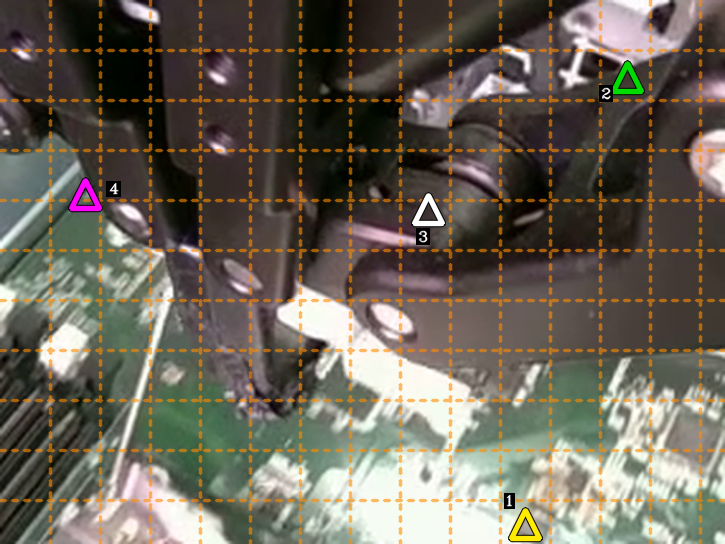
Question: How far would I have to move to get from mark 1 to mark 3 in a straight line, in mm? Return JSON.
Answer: {"answer_mm": 134}

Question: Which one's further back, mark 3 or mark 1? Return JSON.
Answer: {"answer": "mark 1"}

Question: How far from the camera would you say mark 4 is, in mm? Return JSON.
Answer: {"answer_mm": 266}

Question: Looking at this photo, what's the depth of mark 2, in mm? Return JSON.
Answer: {"answer_mm": 99}

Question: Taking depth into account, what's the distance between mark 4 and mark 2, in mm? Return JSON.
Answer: {"answer_mm": 194}

